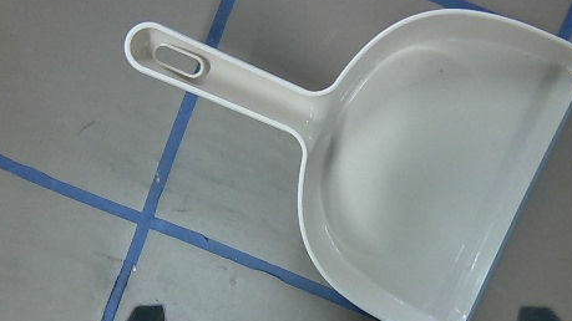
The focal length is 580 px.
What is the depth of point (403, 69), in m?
0.441
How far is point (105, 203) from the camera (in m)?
0.450
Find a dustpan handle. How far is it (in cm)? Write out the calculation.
Location: (160, 52)
Edges: (126, 37), (316, 122)
Span in pixels = √((316 − 126)² + (122 − 37)²) = 208 px
Physical span ≈ 16.0 cm
Distance = focal length × physical span ÷ span in pixels = 580 × 16.0 ÷ 208 = 44.6 cm
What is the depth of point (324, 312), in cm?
44.8
